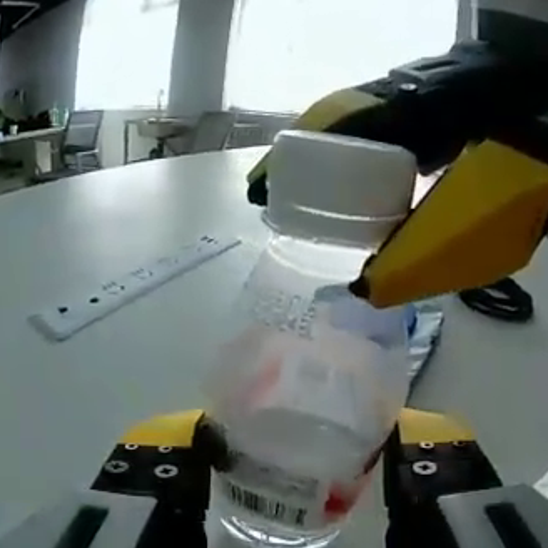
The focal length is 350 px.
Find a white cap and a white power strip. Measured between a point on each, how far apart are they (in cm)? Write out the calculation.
White cap: pixel (338, 187), depth ≈ 6.3 cm
White power strip: pixel (59, 321), depth ≈ 25.9 cm
Gap in the image plane ≈ 23.1 cm
Depth gap = 25.9 - 6.3 = 19.6 cm
Distance = √(gap in the image plane² + depth gap²) = √(23.1² + 19.6²) = 30.3 cm
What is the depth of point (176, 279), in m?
0.364
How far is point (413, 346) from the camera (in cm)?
28.3
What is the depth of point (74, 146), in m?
2.439
